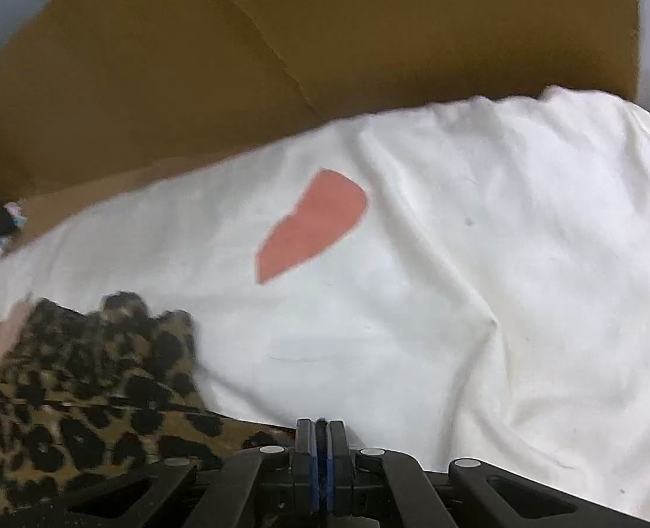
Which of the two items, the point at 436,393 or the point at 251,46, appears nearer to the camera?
the point at 436,393

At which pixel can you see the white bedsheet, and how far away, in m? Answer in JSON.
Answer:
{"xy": [504, 310], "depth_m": 0.159}

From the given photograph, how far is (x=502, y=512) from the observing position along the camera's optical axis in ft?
0.199

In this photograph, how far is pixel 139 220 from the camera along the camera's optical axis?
329mm

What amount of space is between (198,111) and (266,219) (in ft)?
0.559

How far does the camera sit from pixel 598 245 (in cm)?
15.4

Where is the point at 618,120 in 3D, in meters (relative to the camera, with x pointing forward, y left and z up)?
(0.179, -0.148, 0.079)

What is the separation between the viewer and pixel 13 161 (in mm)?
528

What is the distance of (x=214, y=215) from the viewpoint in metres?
0.289

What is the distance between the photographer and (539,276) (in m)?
0.160

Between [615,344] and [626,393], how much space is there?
0.019 meters

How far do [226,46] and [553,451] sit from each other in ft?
1.064

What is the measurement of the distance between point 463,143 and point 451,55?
7.5cm

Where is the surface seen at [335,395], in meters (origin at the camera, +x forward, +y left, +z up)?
(0.165, -0.004, -0.051)

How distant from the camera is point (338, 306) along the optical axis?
19.5 cm

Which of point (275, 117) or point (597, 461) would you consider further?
point (275, 117)

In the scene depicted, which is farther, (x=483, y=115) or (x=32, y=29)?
(x=32, y=29)

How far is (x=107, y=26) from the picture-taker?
308 mm
